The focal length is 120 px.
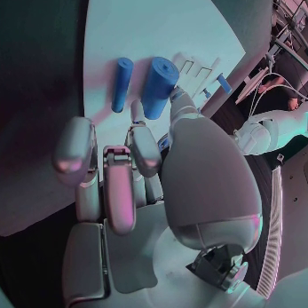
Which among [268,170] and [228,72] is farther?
[268,170]

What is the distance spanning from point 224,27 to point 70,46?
0.20 meters

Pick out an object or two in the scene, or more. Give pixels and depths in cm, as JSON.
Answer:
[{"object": "thin blue peg", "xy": [121, 83], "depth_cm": 9.7}, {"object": "thick blue cylinder", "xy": [159, 87], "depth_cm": 11.4}]

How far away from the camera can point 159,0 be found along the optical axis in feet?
0.20

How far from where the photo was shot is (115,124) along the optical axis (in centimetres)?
16.4

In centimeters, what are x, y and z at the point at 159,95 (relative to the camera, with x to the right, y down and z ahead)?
(0.5, -5.0, 12.1)

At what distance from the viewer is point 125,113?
0.517 feet

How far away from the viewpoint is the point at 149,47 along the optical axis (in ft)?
0.32

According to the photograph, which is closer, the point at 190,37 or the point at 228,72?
the point at 190,37

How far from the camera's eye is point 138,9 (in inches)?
2.41

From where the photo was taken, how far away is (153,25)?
0.08 m

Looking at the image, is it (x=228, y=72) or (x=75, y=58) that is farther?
(x=228, y=72)

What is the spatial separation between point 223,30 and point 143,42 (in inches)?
5.35

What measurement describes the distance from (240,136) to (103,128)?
1.274 ft

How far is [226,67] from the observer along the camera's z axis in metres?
0.23

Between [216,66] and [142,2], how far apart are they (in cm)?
18.9

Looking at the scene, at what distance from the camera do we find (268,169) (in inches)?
78.07

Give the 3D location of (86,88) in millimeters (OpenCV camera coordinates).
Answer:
(-63, -46, 92)
